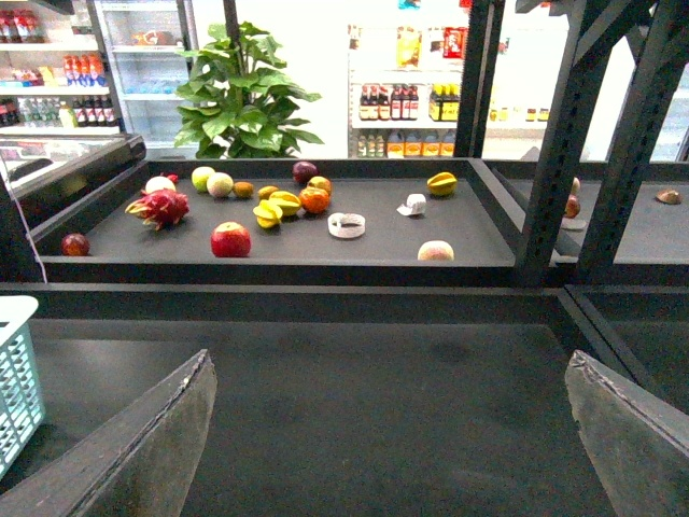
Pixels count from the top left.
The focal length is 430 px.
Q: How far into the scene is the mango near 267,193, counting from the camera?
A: approx. 131.1 cm
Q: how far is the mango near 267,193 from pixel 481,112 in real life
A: approx. 95.9 cm
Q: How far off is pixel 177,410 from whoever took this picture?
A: approx. 8.0 cm
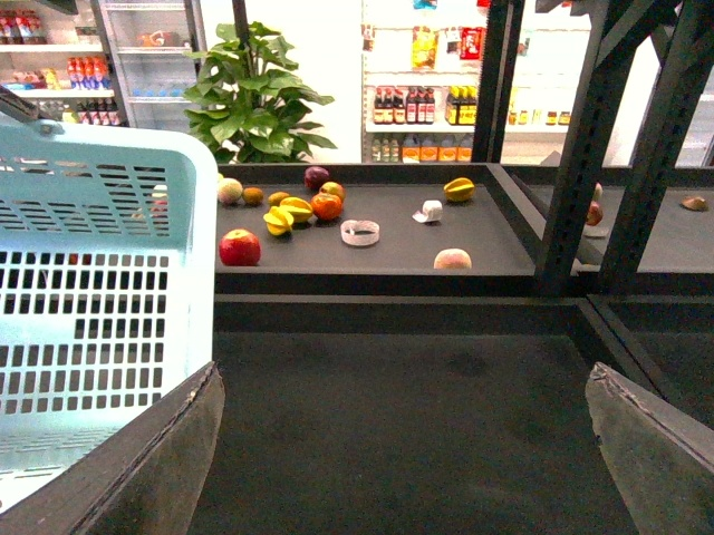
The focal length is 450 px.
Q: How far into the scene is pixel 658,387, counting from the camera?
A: approx. 61.8 cm
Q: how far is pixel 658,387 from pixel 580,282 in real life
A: approx. 27.6 cm
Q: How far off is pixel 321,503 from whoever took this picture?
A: approx. 54.0 cm
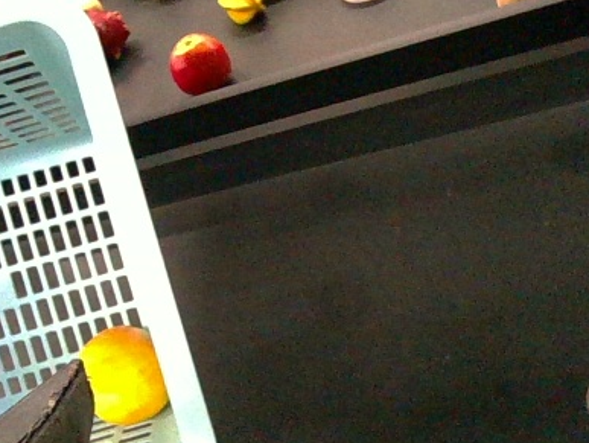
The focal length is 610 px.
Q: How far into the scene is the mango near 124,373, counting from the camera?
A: approx. 39.8 cm
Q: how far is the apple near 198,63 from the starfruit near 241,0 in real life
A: approx. 19.0 cm
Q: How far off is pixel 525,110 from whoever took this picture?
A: approx. 70.0 cm
